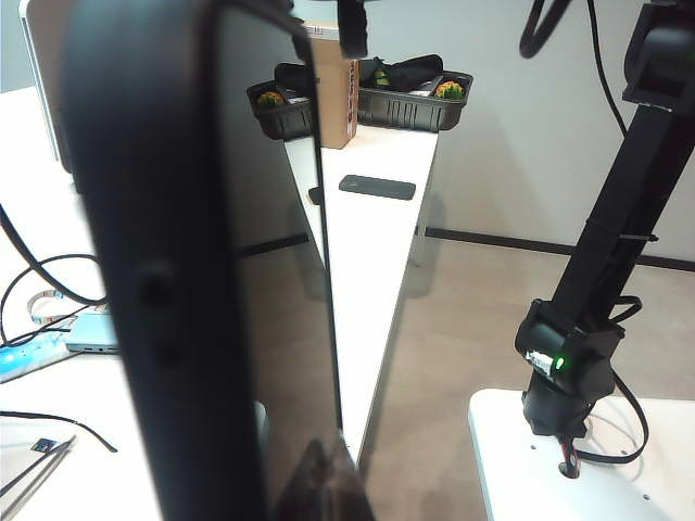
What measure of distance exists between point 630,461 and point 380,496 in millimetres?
859

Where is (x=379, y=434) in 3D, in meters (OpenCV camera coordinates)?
(0.065, 0.491, 1.399)

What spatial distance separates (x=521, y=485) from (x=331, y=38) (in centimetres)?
104.5

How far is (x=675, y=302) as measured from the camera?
81.94 inches

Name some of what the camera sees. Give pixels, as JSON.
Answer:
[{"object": "black phone", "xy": [164, 272]}]

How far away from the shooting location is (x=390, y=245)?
2.847 ft

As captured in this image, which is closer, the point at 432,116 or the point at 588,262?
the point at 588,262

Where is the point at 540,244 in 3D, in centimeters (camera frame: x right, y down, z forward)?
(85.9, -8.0, 231.3)

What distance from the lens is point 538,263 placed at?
7.654ft

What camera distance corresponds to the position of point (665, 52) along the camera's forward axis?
33.9cm

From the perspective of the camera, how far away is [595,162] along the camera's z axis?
2067 mm

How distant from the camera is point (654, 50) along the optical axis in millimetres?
342

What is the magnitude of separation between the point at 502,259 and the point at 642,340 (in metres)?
0.694

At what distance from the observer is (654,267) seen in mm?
2321

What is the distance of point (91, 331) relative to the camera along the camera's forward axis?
58.5 cm

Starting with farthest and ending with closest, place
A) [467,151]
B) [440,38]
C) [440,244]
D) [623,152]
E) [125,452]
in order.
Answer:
[440,244] > [467,151] > [440,38] > [125,452] > [623,152]

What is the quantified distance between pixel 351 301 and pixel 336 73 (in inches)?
28.52

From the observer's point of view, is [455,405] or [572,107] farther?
[572,107]
